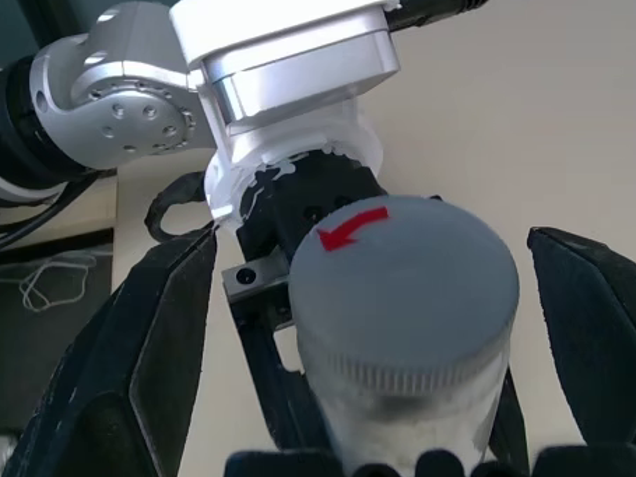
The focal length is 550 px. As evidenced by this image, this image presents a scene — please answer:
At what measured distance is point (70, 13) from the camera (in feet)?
3.599

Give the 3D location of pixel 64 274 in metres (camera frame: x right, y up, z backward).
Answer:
(-0.567, -0.080, -1.252)

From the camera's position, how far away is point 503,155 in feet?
1.592

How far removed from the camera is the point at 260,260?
18.1cm

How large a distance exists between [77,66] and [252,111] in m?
0.124

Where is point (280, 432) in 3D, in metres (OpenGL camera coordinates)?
(-0.011, -0.056, -0.162)

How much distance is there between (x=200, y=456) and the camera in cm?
32.3

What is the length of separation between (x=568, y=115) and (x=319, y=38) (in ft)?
1.460

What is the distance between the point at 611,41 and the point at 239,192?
58.7 cm

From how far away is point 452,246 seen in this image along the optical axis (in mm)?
124

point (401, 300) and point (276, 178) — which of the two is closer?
point (401, 300)

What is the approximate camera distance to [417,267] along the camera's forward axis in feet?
0.397

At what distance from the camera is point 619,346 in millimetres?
85

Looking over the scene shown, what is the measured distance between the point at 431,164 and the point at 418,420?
38.9 cm

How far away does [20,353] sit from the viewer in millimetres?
1126

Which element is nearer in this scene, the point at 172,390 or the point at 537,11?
the point at 172,390

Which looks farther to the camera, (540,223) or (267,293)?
(540,223)

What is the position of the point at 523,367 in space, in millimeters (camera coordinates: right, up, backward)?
(130, -81, -348)

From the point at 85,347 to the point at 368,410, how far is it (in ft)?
0.196

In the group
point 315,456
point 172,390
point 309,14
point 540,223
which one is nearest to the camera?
point 315,456

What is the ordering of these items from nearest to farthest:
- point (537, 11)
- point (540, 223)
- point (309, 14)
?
point (309, 14) < point (540, 223) < point (537, 11)

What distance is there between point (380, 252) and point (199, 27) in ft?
0.256

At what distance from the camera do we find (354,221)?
135 millimetres
